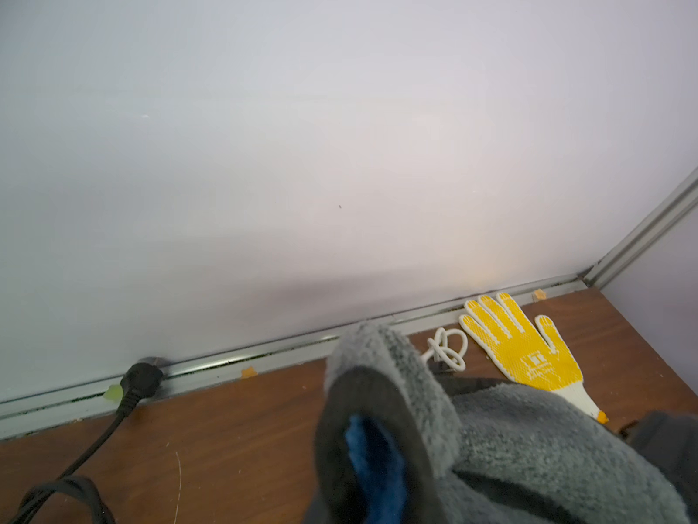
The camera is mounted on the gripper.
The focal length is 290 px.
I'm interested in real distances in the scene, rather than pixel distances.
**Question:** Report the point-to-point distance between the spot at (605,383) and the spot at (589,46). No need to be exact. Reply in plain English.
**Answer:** Just about 16 in.

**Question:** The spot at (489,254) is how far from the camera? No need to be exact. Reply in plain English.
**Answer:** 15 in, roughly.

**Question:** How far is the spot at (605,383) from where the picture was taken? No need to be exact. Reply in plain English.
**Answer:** The depth is 16 in.

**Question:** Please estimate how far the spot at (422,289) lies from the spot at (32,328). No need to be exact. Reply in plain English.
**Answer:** 16 in or so.

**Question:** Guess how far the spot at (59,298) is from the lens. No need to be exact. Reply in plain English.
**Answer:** It's roughly 10 in from the lens.

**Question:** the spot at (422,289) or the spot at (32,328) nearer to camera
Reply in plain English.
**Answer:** That would be the spot at (32,328).

